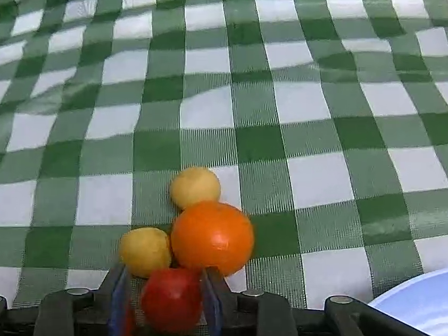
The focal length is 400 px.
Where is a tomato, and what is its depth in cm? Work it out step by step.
Position in the image: (171, 299)
Opposite edges: (171, 268), (171, 333)
Size in pixels = 333 - 268 = 65 px
Real size ~ 2.9 cm
Distance = focal length * real size / size in pixels = 400 * 2.9 / 65 = 17.8 cm
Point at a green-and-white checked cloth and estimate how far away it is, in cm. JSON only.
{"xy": [351, 20], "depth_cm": 28.0}
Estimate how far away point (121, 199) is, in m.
0.228
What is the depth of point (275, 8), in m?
0.303
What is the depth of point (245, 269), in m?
0.190
